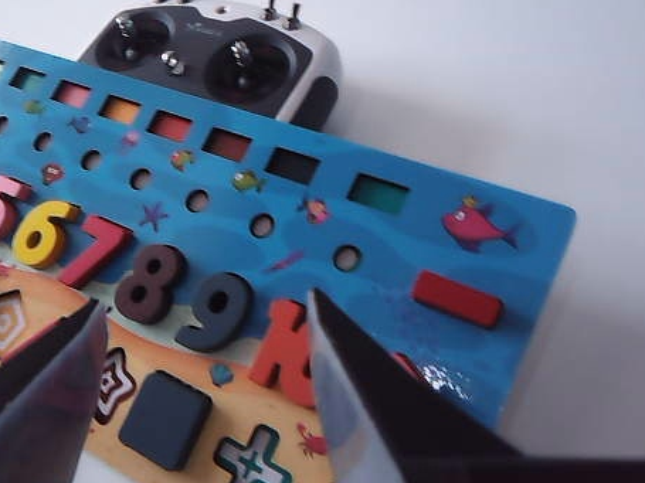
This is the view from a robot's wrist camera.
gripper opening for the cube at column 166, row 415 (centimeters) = 3.4
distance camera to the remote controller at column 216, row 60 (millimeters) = 375
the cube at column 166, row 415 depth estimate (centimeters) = 27.8
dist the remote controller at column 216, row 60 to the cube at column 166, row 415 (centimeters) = 20.1
